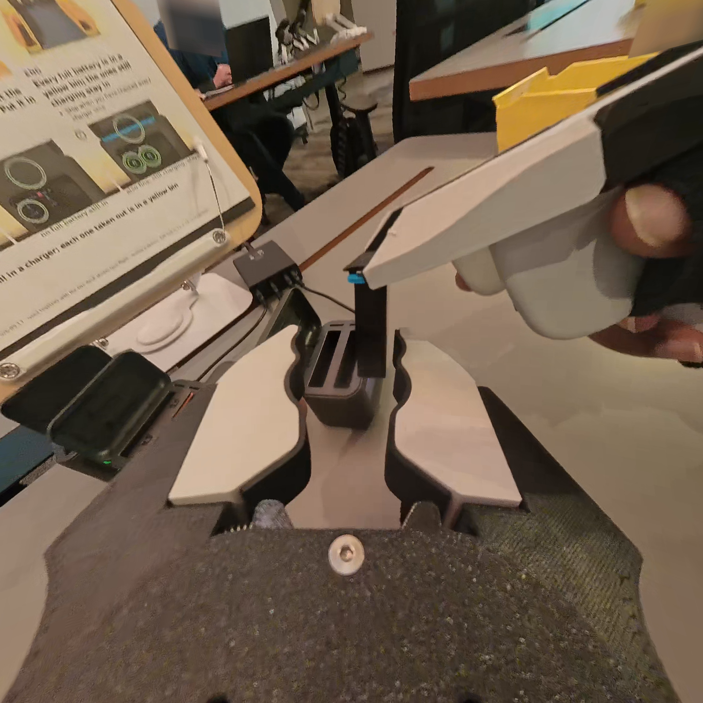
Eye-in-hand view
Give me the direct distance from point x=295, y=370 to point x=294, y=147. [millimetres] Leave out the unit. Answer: 4857
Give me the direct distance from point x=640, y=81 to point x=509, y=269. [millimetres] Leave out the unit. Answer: 46
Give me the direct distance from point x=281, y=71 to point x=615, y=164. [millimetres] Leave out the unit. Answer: 1896
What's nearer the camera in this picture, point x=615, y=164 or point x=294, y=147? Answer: point x=615, y=164
